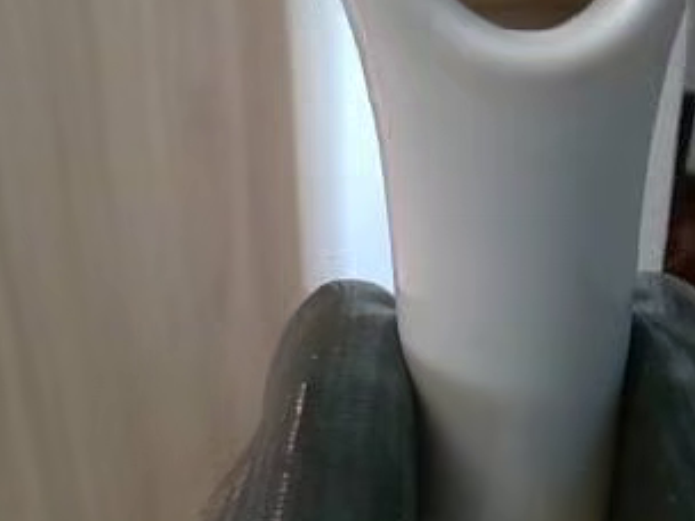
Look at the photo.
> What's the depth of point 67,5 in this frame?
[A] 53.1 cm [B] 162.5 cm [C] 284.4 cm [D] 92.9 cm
D
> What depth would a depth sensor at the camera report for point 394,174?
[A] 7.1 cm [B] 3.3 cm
A
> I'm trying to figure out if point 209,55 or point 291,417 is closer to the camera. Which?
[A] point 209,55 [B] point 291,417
B
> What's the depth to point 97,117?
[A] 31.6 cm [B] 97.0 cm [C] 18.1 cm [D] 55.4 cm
B
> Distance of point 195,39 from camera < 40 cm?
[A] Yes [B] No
B
